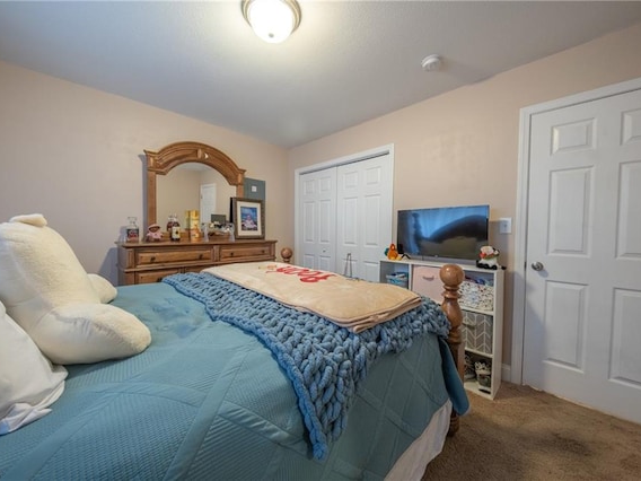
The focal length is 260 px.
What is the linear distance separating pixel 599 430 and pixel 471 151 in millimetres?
2019

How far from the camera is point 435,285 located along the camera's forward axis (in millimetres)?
2150

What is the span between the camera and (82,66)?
1.89 meters

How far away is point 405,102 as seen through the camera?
98.4 inches

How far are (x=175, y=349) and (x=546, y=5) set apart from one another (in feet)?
7.99

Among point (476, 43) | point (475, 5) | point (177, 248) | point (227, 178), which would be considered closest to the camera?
point (475, 5)

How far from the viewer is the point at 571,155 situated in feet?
5.98

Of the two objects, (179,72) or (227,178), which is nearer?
(179,72)

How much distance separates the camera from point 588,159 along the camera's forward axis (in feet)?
5.80

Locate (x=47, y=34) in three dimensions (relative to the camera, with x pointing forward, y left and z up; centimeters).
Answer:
(159, 175, 132)

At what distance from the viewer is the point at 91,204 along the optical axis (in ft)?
7.34

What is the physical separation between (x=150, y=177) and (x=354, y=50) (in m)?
2.16

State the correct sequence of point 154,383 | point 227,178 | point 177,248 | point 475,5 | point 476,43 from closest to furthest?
point 154,383 < point 475,5 < point 476,43 < point 177,248 < point 227,178

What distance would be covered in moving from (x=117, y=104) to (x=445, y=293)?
10.2 ft

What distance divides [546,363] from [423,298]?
1445 millimetres

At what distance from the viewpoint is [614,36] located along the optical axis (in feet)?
5.46

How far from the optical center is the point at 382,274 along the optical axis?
8.64 ft

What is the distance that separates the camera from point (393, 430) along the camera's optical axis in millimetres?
909

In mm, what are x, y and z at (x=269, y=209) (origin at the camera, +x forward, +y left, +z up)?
(3619, 741, 441)

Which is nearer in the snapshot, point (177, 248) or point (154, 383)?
point (154, 383)

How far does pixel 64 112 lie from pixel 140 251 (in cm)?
131

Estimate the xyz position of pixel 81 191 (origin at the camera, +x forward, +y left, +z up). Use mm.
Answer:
(2184, 2105, 432)

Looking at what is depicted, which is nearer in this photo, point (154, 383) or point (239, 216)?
point (154, 383)
